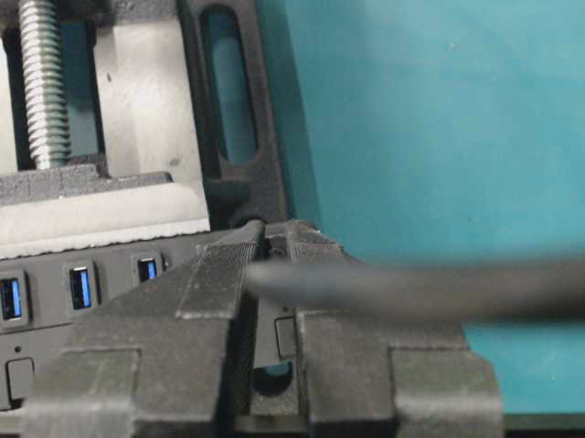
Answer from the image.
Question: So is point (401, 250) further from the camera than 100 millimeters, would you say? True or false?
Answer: True

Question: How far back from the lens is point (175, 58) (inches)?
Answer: Depth: 9 inches.

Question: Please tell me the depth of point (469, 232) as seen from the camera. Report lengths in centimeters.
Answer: It's roughly 26 centimeters from the lens.

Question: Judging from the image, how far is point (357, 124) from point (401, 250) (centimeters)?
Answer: Roughly 6 centimeters.

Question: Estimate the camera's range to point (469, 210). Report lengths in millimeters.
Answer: Looks like 259 millimeters.

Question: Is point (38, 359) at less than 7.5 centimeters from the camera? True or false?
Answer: False

